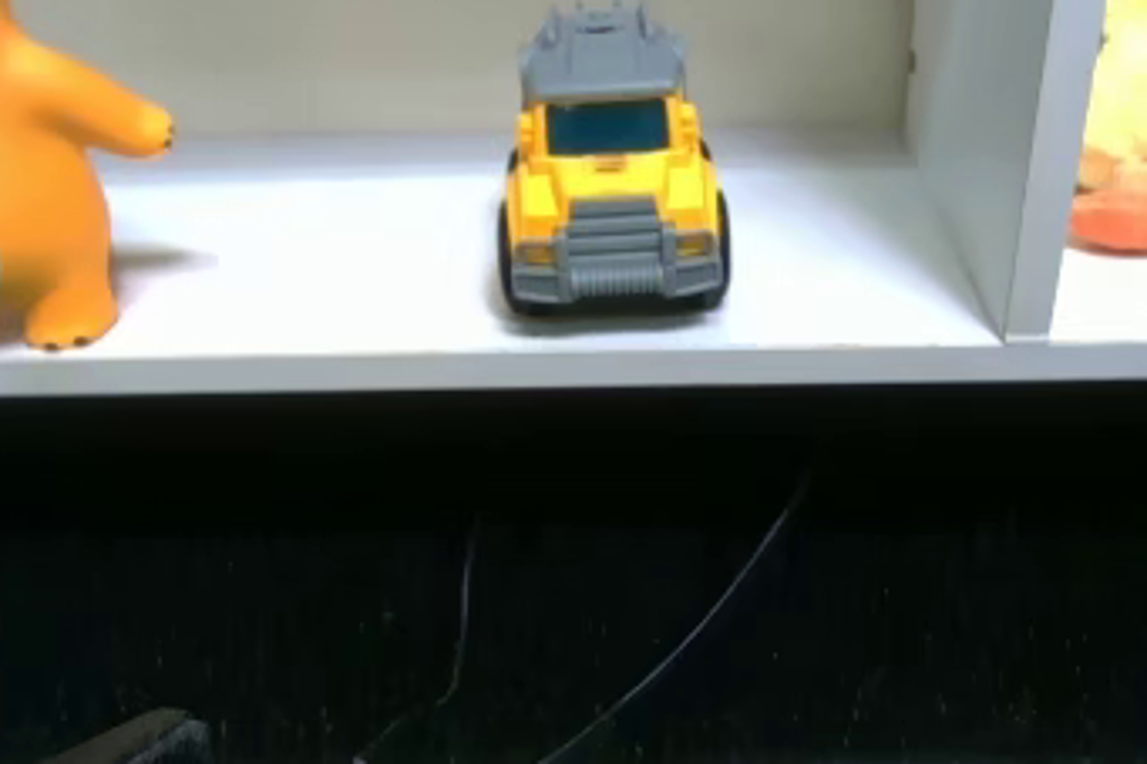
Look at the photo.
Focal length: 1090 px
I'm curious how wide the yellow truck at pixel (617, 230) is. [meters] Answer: 0.051 m
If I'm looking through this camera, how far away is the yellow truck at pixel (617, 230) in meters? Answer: 0.282 m
